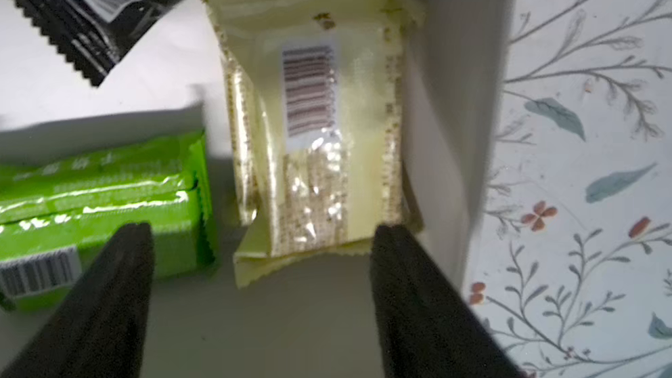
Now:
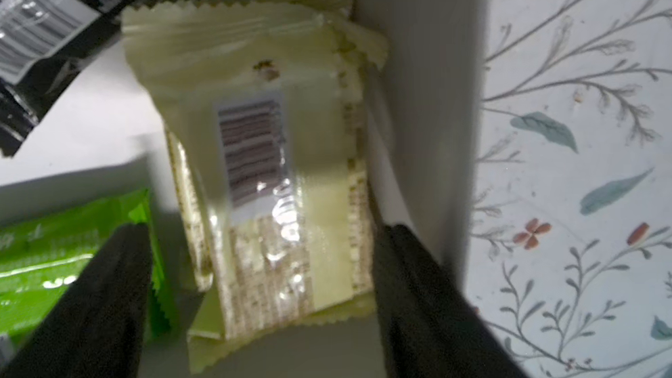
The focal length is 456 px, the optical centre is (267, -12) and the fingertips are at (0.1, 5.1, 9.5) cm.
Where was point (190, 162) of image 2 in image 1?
[251, 98]
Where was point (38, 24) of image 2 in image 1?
out of view
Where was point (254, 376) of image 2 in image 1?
[287, 302]
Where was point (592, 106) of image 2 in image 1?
[601, 97]
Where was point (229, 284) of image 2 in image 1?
[278, 204]
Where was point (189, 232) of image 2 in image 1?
[239, 168]
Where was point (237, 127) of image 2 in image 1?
[297, 67]
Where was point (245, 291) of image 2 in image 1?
[291, 214]
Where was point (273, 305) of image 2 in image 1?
[313, 230]
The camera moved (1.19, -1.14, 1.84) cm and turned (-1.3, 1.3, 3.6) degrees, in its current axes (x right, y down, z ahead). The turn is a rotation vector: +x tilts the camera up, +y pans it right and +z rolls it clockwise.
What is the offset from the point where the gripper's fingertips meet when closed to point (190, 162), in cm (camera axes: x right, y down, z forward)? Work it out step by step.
In image 1: (251, 98)
Lens distortion: small
Without the rotation = (251, 98) rotated by (1.3, -1.3, -3.6) degrees = (247, 88)
Disparity in y = 88 - 162 = -74 px
Pixels from centre = 88 - (-12) = 100 px
Depth = (focal length * move down - pixels from centre * move ahead) / disparity = (456 * (-1.14) - 100 * 1.84) / (-74) = (-519.84 - 184) / (-74) = -703.84 / (-74) = 9.5 cm
Right of the camera ~ -1.6 cm
Down from the camera ~ 3.4 cm
Offset = (right, down, depth) - fingertips = (-1.6, 3.4, 9.5) - (0.1, 5.1, 9.5) = (-1.7, -1.7, 0.0) cm
Between the fingers? maybe
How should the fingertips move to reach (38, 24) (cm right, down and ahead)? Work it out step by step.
In image 1: out of view, so can't triangulate
Depth ~ 9.3 cm
Right of the camera = (x - centre x) * depth / focal length = (38 - 267) * 9.3 / 456 = -4.7 cm
Down from the camera = (y - centre y) * depth / focal length = (24 - (-12)) * 9.3 / 456 = 0.7 cm
Offset = (right, down, depth) - fingertips = (-4.7, 0.7, 9.3) - (0.1, 5.1, 9.5) = (-4.8, -4.4, -0.2) cm
Between the fingers? no
